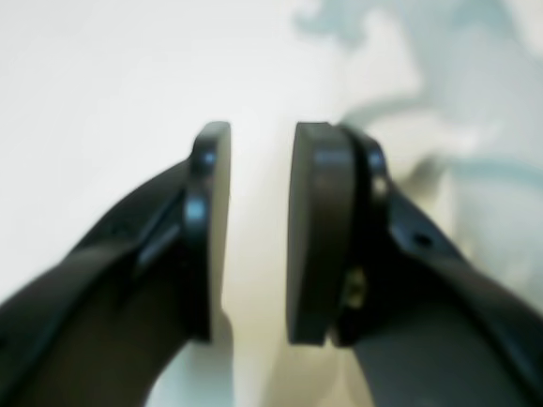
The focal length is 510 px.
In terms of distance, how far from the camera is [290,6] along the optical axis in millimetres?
204

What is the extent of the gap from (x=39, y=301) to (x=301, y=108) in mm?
138

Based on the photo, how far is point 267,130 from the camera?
0.615 ft

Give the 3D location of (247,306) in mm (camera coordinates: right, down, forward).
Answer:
(-8, 34, 169)

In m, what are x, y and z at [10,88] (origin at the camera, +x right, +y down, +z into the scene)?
(-0.092, -0.041, 0.182)

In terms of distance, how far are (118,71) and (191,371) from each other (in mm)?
109

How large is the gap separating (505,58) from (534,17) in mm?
26

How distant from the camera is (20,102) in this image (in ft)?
0.592

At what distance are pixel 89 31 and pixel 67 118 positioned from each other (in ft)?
0.119

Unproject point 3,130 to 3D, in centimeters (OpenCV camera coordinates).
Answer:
(-9.2, -2.5, 17.7)

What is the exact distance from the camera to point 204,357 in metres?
0.163

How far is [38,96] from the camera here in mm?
182

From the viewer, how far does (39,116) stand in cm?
18.0

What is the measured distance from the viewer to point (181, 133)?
18.4 cm

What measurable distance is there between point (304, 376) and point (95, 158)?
0.335 feet

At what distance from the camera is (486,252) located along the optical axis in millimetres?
182

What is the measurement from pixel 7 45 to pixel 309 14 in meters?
0.114

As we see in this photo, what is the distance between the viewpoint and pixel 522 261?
0.183 m
